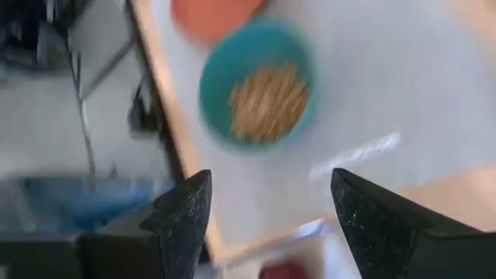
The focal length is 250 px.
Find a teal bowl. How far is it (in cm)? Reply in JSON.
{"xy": [262, 45], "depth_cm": 31.0}
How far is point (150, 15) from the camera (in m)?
0.510
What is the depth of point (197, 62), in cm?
42.7
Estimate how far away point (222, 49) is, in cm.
31.2
